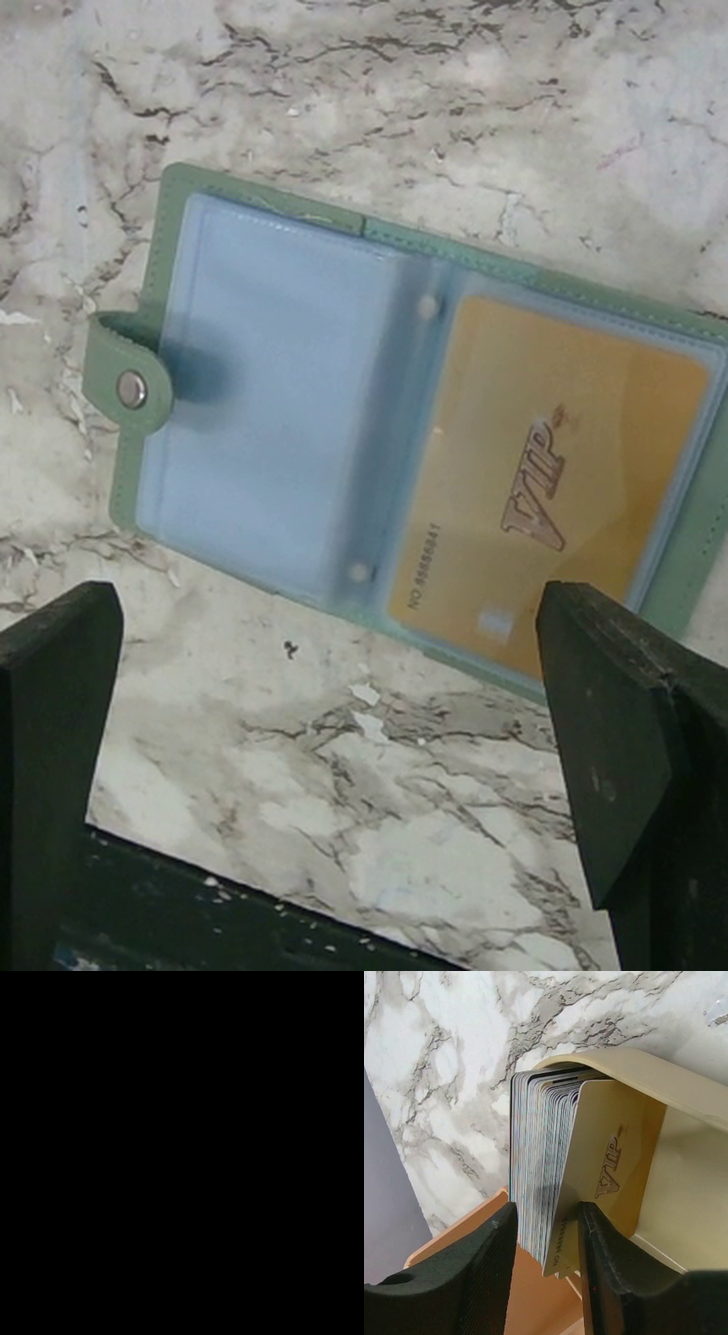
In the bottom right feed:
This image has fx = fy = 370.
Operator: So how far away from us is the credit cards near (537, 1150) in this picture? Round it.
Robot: Approximately 14 cm.
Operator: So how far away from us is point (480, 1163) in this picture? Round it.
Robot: Approximately 29 cm.
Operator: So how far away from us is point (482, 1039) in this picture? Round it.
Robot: Approximately 24 cm.
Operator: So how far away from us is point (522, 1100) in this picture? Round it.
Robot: Approximately 14 cm.
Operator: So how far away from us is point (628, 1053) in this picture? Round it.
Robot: Approximately 15 cm.
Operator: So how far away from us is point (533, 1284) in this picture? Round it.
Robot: Approximately 22 cm.
